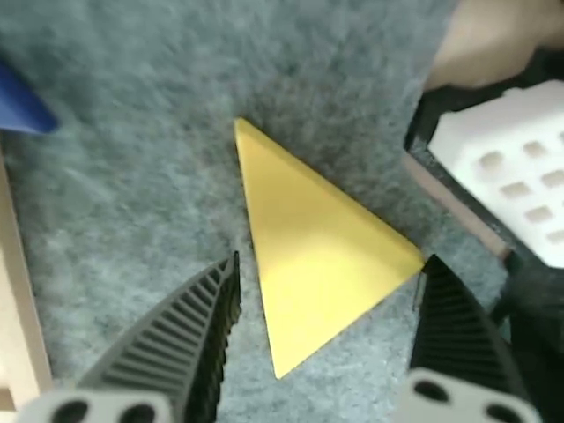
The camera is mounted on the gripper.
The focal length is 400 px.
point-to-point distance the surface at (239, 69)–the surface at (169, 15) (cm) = 1.9
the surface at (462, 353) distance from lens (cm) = 8.6
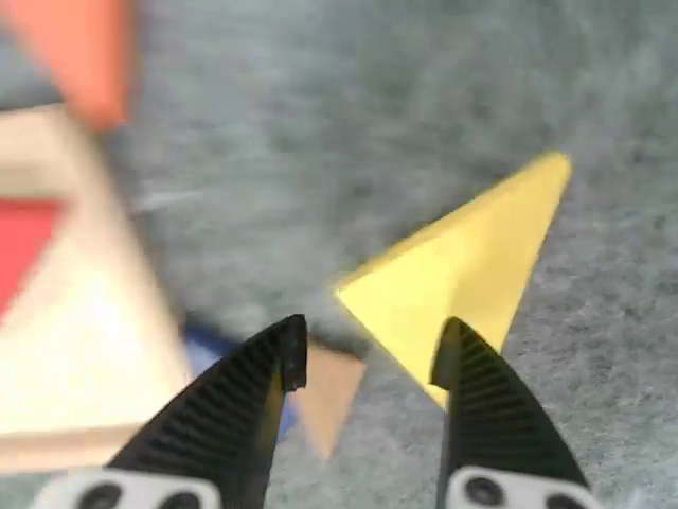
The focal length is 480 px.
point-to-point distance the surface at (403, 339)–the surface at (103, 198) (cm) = 9.7
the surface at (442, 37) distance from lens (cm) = 11.2
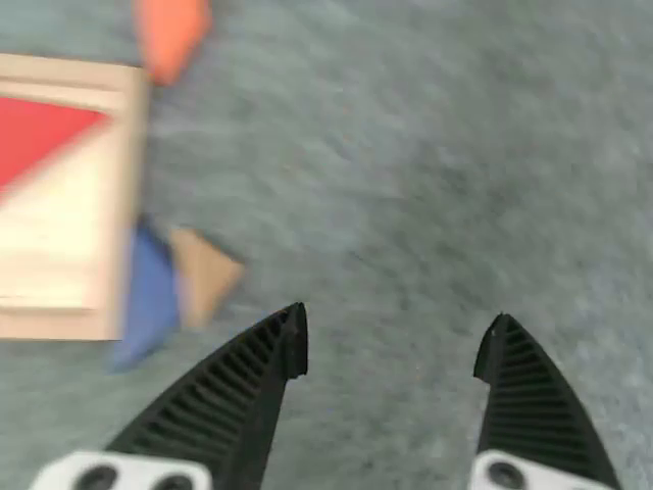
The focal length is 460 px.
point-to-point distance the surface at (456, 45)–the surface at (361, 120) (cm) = 5.8
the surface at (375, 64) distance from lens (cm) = 21.9
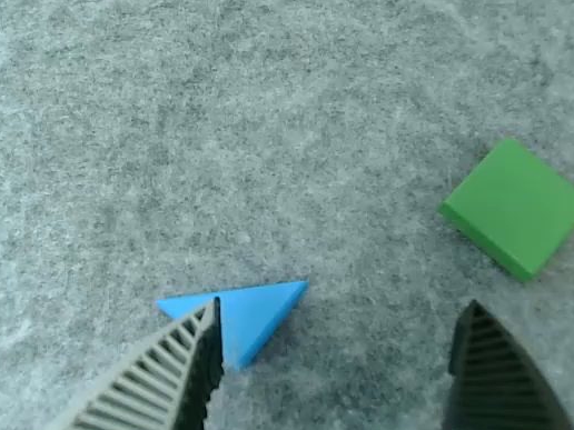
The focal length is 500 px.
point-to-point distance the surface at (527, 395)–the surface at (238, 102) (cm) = 12.3
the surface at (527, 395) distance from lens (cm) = 9.2
